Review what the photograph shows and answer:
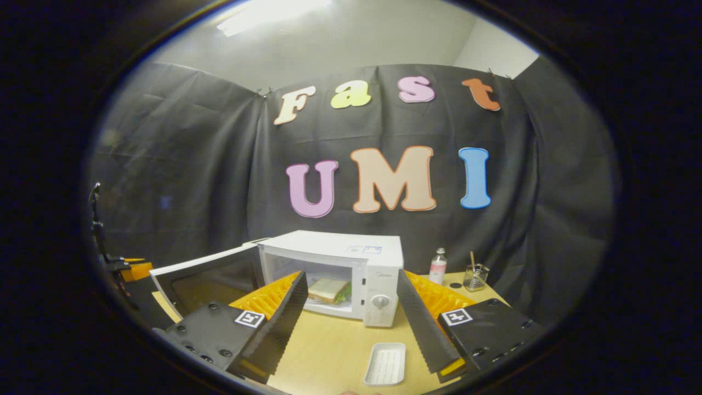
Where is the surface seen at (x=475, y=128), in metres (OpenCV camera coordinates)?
(0.576, -0.392, 0.609)

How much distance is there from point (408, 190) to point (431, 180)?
0.358 ft

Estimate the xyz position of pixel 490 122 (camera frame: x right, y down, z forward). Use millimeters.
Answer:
(676, -446, 581)

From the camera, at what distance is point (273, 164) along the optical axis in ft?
2.960

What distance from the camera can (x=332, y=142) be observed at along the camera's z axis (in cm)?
80.5

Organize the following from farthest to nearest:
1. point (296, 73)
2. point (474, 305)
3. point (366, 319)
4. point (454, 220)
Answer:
point (296, 73) → point (454, 220) → point (366, 319) → point (474, 305)

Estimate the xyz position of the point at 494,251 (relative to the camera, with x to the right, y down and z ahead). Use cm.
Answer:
(68.2, 27.4, 60.9)

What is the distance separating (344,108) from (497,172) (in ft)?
2.733

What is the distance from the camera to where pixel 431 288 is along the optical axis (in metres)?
0.107

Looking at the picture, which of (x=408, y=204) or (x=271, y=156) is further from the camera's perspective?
(x=271, y=156)

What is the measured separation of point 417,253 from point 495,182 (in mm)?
518

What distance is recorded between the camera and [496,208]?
1.969 ft

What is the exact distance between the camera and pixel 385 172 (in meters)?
0.731

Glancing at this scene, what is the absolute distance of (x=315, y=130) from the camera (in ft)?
2.742

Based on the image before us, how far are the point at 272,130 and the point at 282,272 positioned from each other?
2.964ft

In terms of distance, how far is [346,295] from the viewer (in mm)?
477

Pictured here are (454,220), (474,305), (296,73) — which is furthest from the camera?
(296,73)

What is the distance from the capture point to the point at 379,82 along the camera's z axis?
75.1 cm

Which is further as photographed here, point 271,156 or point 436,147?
point 271,156

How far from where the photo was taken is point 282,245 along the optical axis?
1.520 feet

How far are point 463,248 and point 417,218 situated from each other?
27.9 cm

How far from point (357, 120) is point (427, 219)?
61.4cm

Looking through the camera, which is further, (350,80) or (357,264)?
(350,80)
